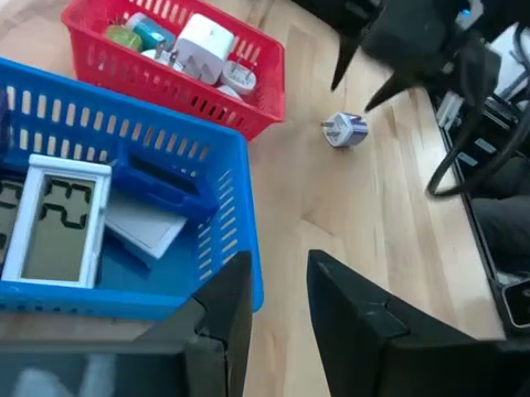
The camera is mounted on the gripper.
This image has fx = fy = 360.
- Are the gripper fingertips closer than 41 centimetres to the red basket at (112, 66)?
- Yes.
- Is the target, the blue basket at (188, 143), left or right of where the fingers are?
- Left.
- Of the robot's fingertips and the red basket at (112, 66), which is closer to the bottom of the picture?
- The robot's fingertips.
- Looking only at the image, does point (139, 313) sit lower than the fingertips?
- Yes.
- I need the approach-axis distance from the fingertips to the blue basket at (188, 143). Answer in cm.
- About 12.0 centimetres.
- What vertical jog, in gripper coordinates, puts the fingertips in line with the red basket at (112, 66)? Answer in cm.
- Up 5.9 centimetres.
